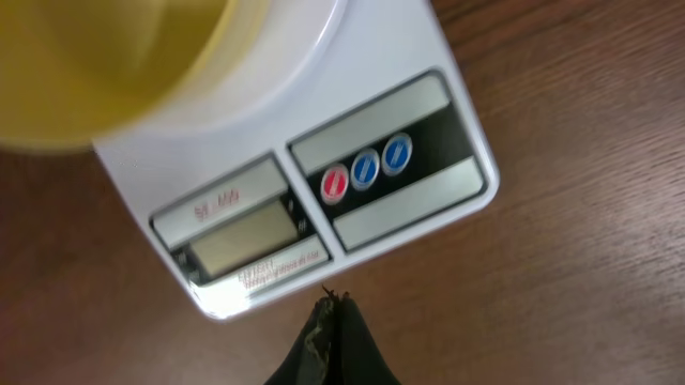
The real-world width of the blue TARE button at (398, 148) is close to 1.1 cm.
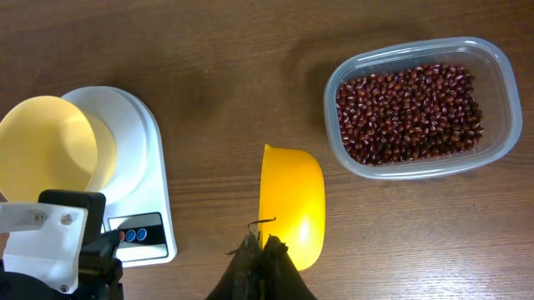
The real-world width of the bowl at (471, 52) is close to 16.4 cm.
